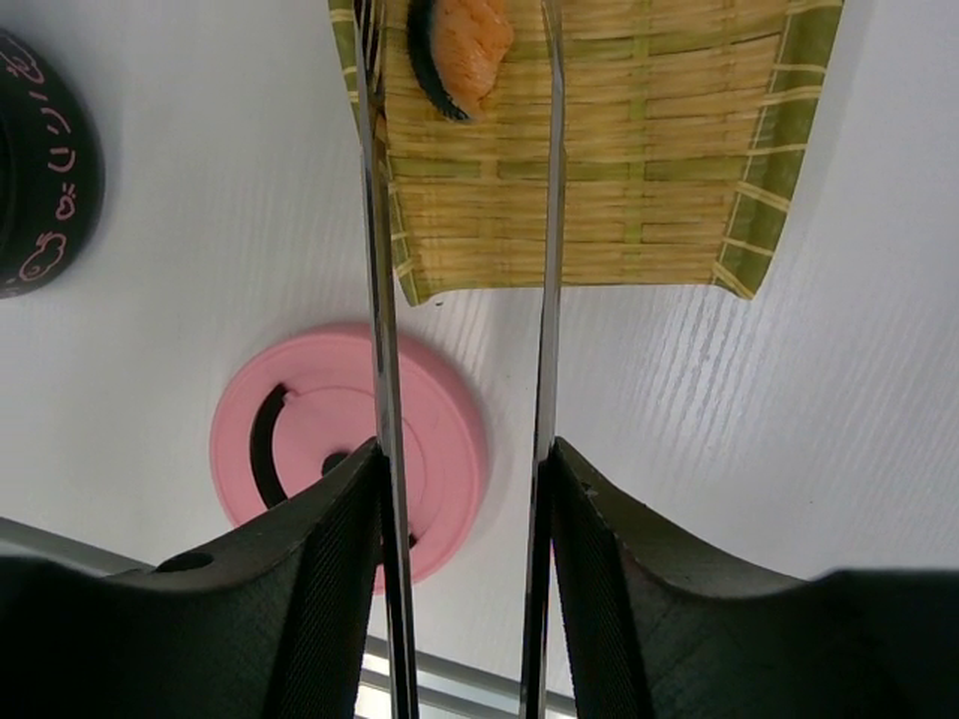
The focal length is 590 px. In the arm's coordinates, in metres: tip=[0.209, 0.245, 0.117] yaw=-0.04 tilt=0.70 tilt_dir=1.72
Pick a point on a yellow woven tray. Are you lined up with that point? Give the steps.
Yellow woven tray: pixel (694, 93)
Going straight down, the gripper lands at: (504, 366)
Offset right in the image ≈ 0.066 m
Offset up in the image ≈ 0.102 m
Image right, in the arm's axes = (cos(yaw), sin(yaw)) = (cos(-0.04), sin(-0.04)) = (0.999, -0.040)
Image up, in the arm's axes = (-sin(yaw), cos(yaw)) = (0.040, 0.999)
Move = offset right × image right + offset up × image up = 0.066 × (0.999, -0.040) + 0.102 × (0.040, 0.999) = (0.070, 0.099) m
Goal = tip + move = (0.209, 0.245) + (0.070, 0.099) = (0.279, 0.344) m
Distance to move = √(0.070² + 0.099²) = 0.121 m
Lined up (within 0.02 m)? 0.121 ≥ 0.02, so no
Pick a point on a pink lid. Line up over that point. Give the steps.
Pink lid: pixel (324, 367)
Going straight down, the gripper lands at: (504, 366)
Offset right in the image ≈ -0.073 m
Offset up in the image ≈ -0.001 m
Image right, in the arm's axes = (cos(yaw), sin(yaw)) = (cos(-0.04), sin(-0.04)) = (0.999, -0.040)
Image up, in the arm's axes = (-sin(yaw), cos(yaw)) = (0.040, 0.999)
Move = offset right × image right + offset up × image up = -0.073 × (0.999, -0.040) + (-0.001) × (0.040, 0.999) = (-0.073, 0.002) m
Goal = tip + move = (0.209, 0.245) + (-0.073, 0.002) = (0.136, 0.247) m
Distance to move = √((-0.073)² + 0.002²) = 0.073 m
Lined up before the move (within 0.02 m)? 0.073 ≥ 0.02, so no
